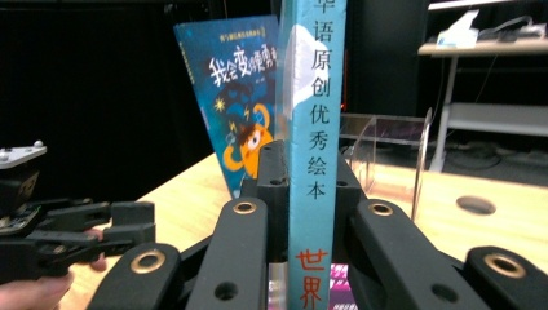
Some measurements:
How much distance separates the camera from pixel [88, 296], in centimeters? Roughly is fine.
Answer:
35 centimeters.
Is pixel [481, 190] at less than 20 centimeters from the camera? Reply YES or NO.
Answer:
NO.
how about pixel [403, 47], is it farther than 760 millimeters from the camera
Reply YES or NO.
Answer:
YES.
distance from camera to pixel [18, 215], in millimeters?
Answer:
226 millimeters.
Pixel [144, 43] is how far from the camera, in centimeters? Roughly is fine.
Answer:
117 centimeters.
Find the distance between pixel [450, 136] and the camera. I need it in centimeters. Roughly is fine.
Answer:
194 centimeters.
